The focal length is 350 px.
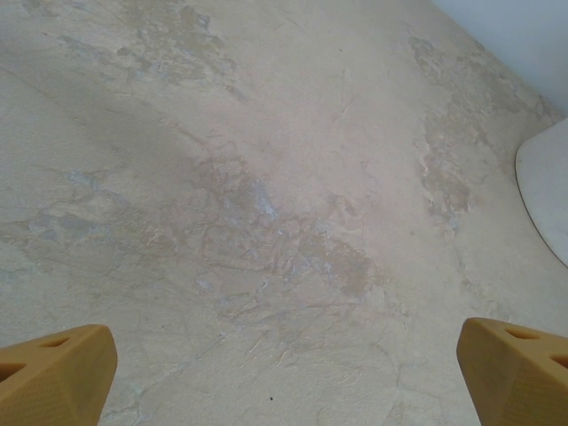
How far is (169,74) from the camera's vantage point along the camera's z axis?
26.8 cm

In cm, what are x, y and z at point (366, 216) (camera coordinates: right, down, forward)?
(7.7, 0.5, 31.3)

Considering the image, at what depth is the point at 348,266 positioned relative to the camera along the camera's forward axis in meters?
0.283

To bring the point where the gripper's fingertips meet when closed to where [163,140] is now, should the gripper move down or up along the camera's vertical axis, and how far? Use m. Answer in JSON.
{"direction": "up", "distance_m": 0.084}

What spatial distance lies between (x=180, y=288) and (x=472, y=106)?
0.477 metres

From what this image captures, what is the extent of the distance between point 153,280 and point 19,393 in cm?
14.9

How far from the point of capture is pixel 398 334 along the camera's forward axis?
0.283 metres

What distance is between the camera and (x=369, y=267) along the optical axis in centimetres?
29.3

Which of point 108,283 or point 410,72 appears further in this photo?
point 410,72

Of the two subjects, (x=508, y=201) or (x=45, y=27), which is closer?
(x=45, y=27)

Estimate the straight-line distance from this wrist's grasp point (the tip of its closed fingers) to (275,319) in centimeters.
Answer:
15.0

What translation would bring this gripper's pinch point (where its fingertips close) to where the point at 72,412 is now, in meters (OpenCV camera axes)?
(-0.049, 0.012, -0.015)

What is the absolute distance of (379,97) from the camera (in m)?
0.388

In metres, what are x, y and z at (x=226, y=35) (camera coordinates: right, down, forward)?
(-0.049, -0.159, 0.311)

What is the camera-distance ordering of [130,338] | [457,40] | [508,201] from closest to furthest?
[130,338], [508,201], [457,40]

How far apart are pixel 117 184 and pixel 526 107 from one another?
2.161 feet

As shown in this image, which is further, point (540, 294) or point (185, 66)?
point (540, 294)

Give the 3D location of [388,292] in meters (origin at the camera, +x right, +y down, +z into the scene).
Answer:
(0.092, 0.069, 0.294)

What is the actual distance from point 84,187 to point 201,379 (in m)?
0.135

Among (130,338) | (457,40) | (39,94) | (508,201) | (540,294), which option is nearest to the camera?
(130,338)

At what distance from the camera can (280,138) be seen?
0.979ft

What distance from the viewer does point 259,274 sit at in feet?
0.800

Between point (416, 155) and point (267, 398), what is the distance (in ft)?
0.956

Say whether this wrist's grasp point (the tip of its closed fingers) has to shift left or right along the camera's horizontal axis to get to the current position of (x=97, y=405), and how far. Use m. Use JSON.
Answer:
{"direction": "left", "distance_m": 0.048}

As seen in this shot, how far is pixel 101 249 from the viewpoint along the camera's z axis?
0.664 ft

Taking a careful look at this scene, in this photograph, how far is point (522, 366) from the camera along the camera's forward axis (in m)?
0.068

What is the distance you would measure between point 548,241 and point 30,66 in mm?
573
